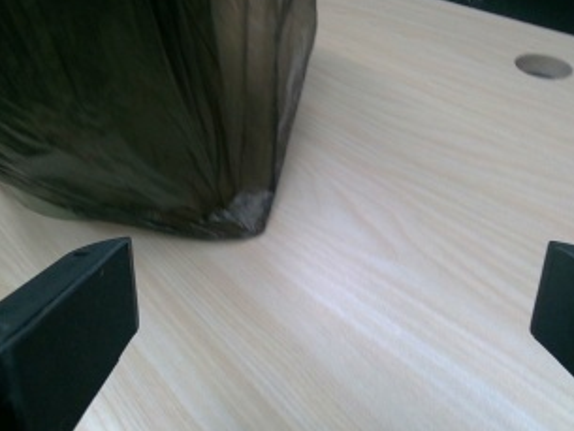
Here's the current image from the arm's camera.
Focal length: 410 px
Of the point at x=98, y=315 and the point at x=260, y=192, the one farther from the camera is the point at x=260, y=192.
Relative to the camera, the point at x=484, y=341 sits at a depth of 19.3 centimeters.
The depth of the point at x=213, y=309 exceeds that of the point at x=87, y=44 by 6.3 centimeters.
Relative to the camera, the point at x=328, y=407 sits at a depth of 17.6 centimeters.
